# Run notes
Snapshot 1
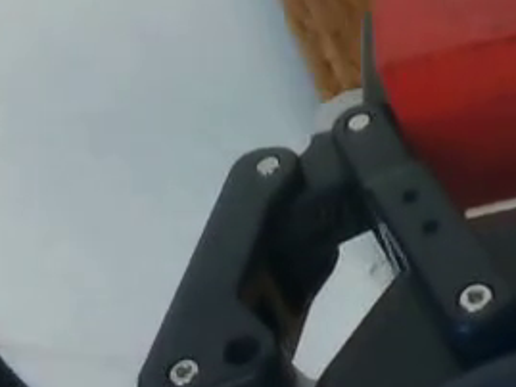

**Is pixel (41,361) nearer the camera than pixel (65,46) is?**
No.

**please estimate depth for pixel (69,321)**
25.2 in.

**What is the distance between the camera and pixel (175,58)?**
19.0 in.

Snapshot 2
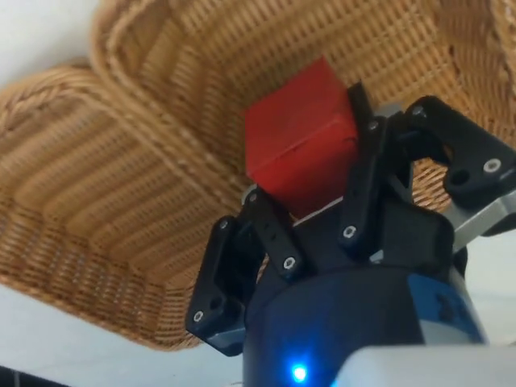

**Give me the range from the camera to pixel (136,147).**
14.3 in.

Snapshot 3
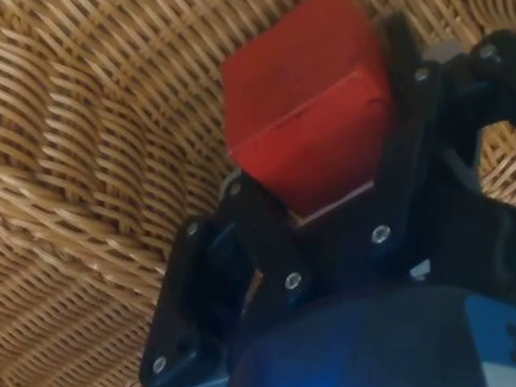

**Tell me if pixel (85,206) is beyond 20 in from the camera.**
No.

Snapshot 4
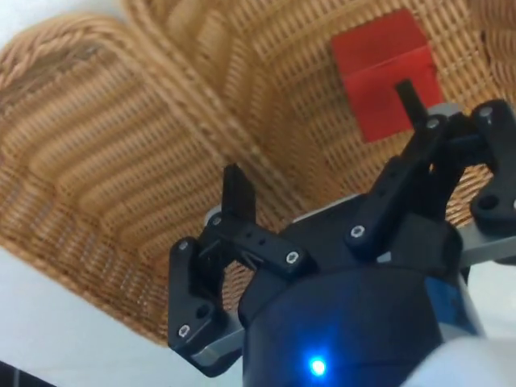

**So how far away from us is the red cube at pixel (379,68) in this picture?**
10.5 in.

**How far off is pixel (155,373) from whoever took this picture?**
25.5 in.

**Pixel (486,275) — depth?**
19.8 in.

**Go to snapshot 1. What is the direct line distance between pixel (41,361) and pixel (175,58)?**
10.2 in.

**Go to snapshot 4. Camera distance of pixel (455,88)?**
13.4 in.

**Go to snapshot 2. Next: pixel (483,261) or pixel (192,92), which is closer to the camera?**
Pixel (192,92).

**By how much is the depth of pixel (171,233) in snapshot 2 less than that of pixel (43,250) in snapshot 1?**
5.9 in.

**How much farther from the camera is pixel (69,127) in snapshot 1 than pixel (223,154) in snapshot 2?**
8.3 in.

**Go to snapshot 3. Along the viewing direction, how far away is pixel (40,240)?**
10.6 in.

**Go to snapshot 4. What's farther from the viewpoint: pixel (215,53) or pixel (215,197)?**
Pixel (215,197).

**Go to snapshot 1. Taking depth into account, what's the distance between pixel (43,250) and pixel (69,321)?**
2.4 in.

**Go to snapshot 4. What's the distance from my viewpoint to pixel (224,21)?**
11.8 in.

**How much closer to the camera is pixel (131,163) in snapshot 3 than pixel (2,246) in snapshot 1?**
12.1 in.

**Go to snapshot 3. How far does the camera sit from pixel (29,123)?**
10.0 in.

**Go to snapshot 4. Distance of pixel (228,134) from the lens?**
11.7 in.

